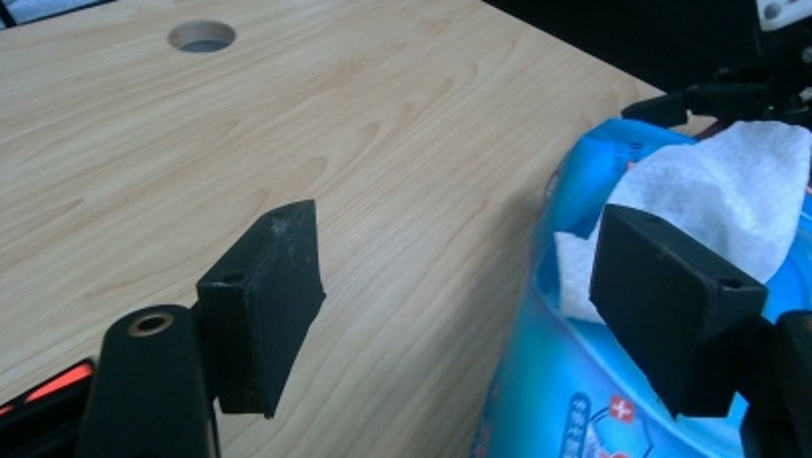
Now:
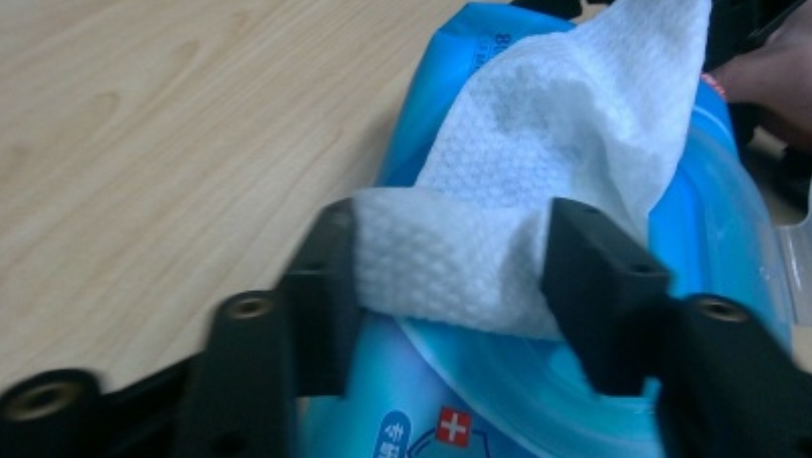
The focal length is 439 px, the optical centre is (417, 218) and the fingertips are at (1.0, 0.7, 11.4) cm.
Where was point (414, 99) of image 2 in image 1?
[567, 183]
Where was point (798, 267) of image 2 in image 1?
out of view
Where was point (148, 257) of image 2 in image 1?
[349, 279]
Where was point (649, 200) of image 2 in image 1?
[764, 275]
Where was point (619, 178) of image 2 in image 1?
[739, 257]
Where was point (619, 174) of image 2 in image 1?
[739, 254]
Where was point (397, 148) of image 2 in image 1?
[558, 218]
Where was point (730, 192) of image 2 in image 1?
out of view
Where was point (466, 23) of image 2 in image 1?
[607, 132]
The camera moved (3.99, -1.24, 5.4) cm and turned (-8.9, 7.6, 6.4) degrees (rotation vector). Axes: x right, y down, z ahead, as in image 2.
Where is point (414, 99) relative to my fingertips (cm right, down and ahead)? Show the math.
Same point in image 1: (567, 183)
Lens distortion: small
With the camera's turn undone = (567, 183) rotated by (8.9, -7.6, -6.4) degrees = (499, 102)
Shift in x = 499 - 414 = 85 px
Pixels from centre = 499 - 417 = 82 px
Depth = (focal length * move right - pixels from centre * move ahead) / shift = (439 * 3.99 - 82 * 5.4) / 85 = (1751.61 - 442.8) / 85 = 1308.81 / 85 = 15.4 cm
Right of the camera = (x - centre x) * depth / focal length = (414 - 417) * 15.4 / 439 = -0.1 cm
Down from the camera = (y - centre y) * depth / focal length = (99 - 218) * 15.4 / 439 = -4.2 cm
From the fingertips = (right, down, depth) - fingertips = (-0.1, -4.2, 15.4) - (1.0, 0.7, 11.4) = (-1.1, -4.9, 4.0) cm
If I closed now, would that point be between the fingertips? no
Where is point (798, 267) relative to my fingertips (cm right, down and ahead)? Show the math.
Same point in image 1: out of view, so can't triangulate
Depth: about 10.4 cm
Right of the camera: about 9.2 cm
Down from the camera: about 1.2 cm
From the fingertips = (right, down, depth) - fingertips = (9.2, 1.2, 10.4) - (1.0, 0.7, 11.4) = (8.2, 0.5, -1.0) cm
If I closed now, would that point be between the fingertips? no
